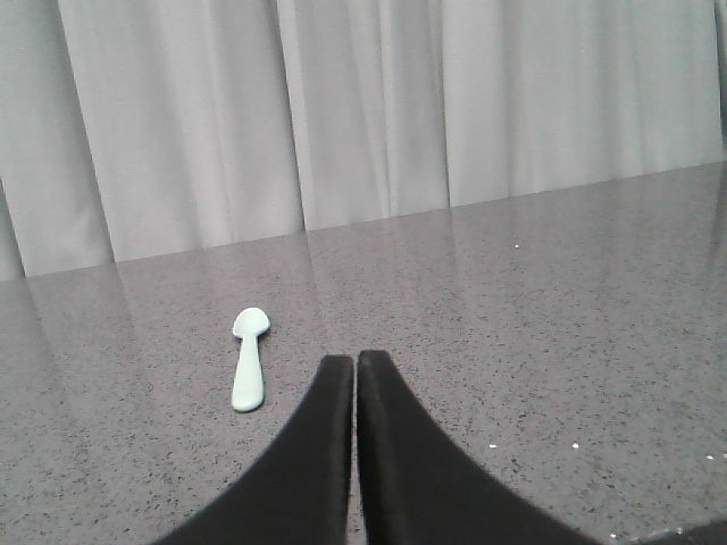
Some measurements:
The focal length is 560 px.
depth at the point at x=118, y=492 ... 32.2cm.
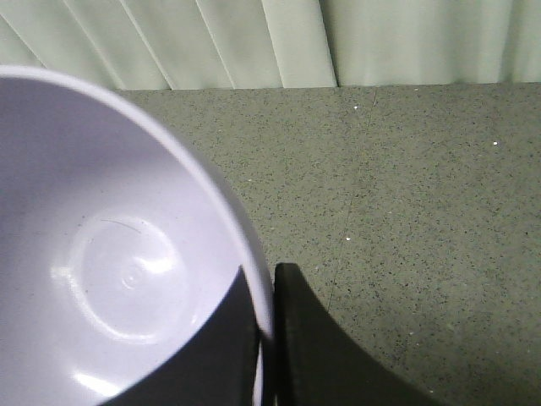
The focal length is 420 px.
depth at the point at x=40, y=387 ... 15.3cm.
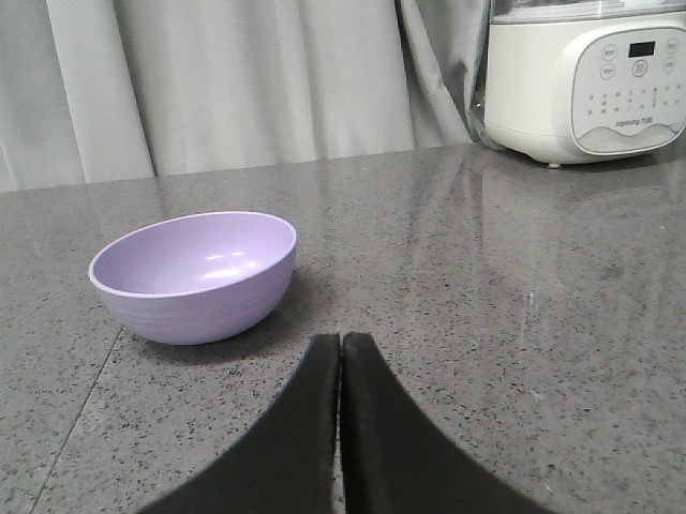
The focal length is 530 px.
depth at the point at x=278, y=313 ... 38.2cm.
